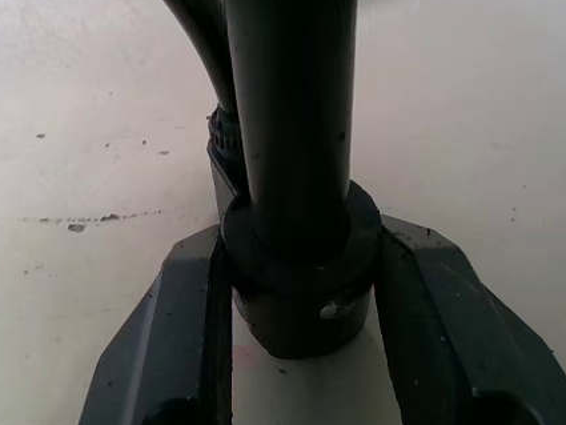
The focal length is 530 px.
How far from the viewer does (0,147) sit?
0.141m

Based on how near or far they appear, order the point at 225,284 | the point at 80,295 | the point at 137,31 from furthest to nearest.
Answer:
1. the point at 137,31
2. the point at 80,295
3. the point at 225,284

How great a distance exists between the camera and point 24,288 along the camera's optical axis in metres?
0.112

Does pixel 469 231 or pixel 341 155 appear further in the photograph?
pixel 469 231

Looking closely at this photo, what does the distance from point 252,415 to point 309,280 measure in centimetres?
3.0

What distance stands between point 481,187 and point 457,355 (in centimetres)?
7.4

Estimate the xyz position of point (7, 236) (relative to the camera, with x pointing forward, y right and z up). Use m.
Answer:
(0.121, -0.066, -0.006)

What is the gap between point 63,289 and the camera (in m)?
0.112

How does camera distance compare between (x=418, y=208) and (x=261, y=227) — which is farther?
(x=418, y=208)

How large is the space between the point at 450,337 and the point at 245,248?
0.115ft

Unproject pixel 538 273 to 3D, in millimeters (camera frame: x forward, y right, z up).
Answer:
(113, 53, -13)

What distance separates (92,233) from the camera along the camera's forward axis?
0.397ft

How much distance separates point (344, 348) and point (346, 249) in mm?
26

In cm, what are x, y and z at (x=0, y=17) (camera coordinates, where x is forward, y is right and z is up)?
(18.5, -10.6, 7.3)

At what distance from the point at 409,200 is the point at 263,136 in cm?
6.6

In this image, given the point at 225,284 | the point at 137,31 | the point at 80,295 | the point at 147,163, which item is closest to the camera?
the point at 225,284

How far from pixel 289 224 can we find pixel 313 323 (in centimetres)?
1.9

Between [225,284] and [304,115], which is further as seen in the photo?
[225,284]

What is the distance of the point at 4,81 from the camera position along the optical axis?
0.160 metres

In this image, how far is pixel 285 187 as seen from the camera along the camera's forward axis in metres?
0.073

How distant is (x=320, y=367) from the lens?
9.9cm

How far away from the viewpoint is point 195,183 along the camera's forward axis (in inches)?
5.11

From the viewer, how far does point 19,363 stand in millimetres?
102
